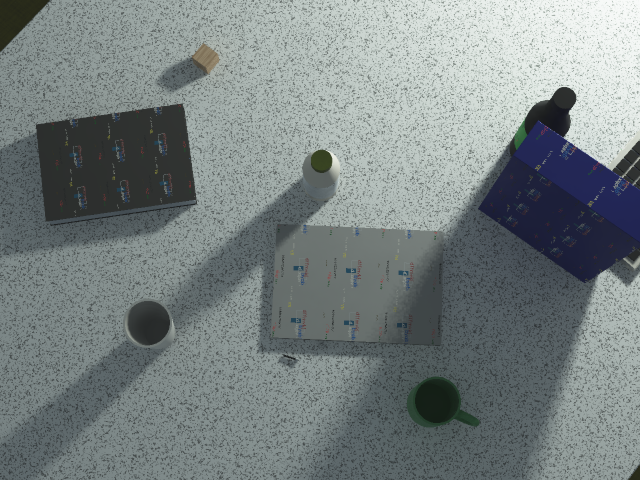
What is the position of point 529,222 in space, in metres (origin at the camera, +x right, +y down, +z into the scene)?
(0.294, -0.025, 1.480)

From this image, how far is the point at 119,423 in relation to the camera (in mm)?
1510

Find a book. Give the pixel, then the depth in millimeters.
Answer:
(358, 285), 1543 millimeters

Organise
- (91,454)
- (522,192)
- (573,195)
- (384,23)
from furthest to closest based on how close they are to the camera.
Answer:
(384,23) → (91,454) → (522,192) → (573,195)

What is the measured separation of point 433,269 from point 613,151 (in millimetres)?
334

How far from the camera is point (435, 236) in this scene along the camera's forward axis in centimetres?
155.9

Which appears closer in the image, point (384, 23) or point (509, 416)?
point (509, 416)

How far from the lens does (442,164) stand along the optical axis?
1.593 metres

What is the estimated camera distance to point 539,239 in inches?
59.67

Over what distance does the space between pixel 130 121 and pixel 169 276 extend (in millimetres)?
239

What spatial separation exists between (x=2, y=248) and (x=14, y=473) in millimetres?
327

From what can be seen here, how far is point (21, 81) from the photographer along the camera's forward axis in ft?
5.298

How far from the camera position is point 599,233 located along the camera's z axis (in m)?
1.342

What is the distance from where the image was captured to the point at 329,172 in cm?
147.6

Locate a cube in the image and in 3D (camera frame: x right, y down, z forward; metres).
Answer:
[205,58], at (-0.173, -0.274, 1.595)

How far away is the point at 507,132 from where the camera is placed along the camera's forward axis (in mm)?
1604

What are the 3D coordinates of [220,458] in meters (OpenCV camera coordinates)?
(-0.142, 0.311, 1.501)

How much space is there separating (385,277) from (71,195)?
18.74 inches
